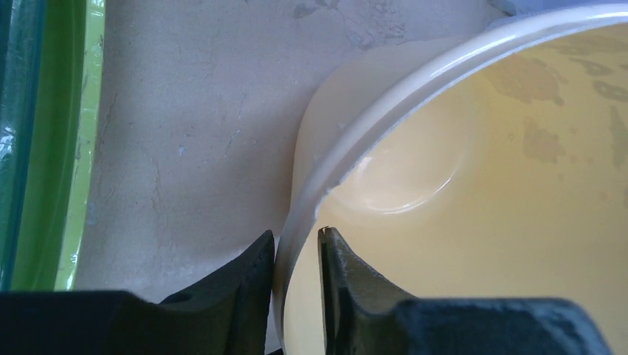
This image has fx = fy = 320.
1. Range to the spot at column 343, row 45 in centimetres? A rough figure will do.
38 centimeters.
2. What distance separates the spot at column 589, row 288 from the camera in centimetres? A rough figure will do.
19 centimeters.
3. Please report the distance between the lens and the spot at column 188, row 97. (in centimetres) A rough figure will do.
28 centimeters.
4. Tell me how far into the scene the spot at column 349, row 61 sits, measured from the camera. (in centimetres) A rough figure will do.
38 centimeters.
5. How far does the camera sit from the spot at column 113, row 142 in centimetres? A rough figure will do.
24 centimeters.
